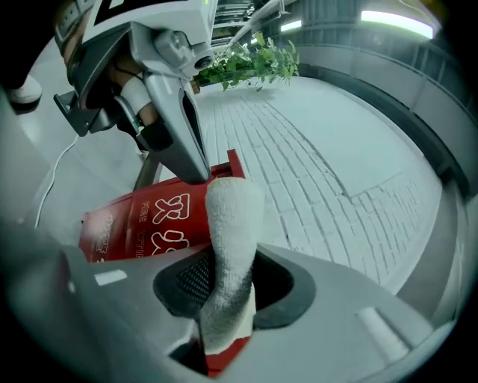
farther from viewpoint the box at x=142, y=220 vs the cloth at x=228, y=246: the box
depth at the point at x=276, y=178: 45 cm
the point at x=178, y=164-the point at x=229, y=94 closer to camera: the point at x=178, y=164
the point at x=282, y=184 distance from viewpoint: 43 cm
